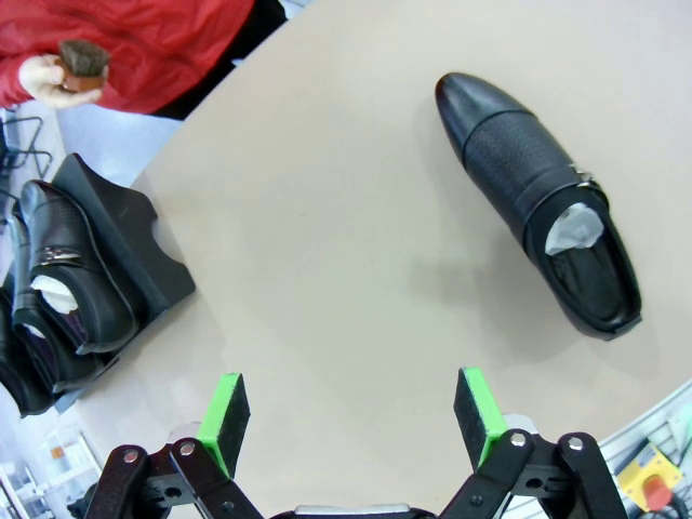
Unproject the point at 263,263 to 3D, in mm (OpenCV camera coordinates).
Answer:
(-96, -4, 445)

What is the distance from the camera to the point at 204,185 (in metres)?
0.468

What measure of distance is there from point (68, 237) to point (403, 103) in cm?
40.7

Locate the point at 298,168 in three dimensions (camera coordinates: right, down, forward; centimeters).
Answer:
(-5.2, -10.8, 42.2)

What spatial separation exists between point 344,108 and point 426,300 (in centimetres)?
21.8

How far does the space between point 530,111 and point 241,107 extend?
1.075 ft

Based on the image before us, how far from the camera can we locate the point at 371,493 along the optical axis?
16.42 inches

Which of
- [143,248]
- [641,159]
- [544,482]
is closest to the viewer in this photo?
[544,482]

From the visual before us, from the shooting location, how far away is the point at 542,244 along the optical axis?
260mm

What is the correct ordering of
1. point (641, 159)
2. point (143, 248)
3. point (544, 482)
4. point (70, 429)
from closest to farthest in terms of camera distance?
point (544, 482) < point (641, 159) < point (143, 248) < point (70, 429)

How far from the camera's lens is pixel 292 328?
437 mm

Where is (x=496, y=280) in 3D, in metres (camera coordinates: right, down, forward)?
(0.143, 0.013, 0.357)

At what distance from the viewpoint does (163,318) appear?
51.0 centimetres

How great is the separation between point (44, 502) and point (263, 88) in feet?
13.479

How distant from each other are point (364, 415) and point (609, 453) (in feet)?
1.222

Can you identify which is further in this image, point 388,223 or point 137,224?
point 137,224

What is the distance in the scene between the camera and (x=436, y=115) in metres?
0.365

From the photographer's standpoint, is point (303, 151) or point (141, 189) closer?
point (303, 151)

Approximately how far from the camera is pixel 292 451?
17.74 inches

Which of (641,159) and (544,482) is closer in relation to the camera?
(544,482)

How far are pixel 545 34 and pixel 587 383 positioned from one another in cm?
35.6

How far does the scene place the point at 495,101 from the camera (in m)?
0.308

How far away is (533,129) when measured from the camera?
0.953ft
